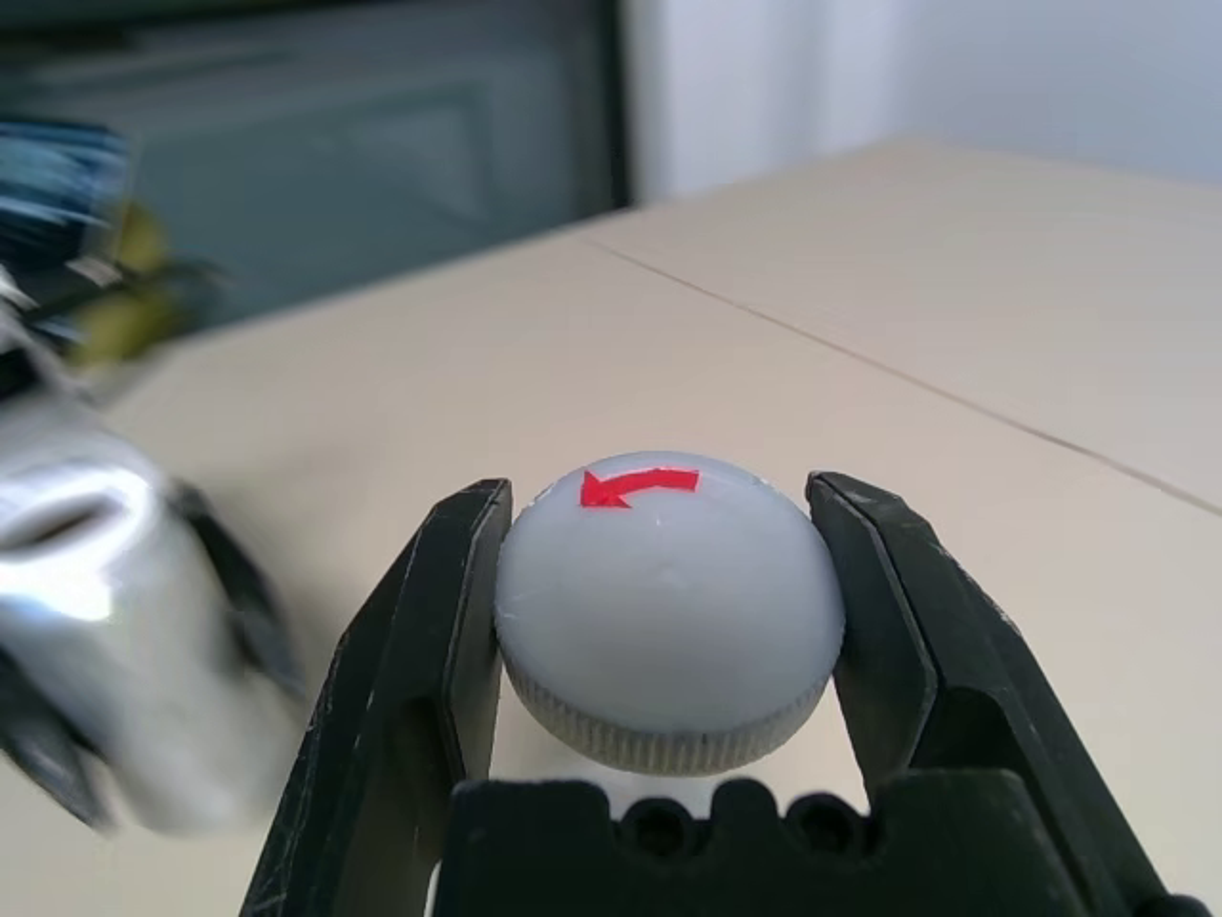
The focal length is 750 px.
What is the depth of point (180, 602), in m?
0.213
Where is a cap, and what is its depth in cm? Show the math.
Pixel: (669, 600)
Edges: (495, 613), (842, 613)
Size in the image = 842 - 495 = 347 px
Physical size ≈ 4.9 cm
Distance from the camera = focal length * physical size / size in the image = 750 * 4.9 / 347 = 10.6 cm
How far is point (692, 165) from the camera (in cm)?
139.9
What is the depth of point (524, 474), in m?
0.466
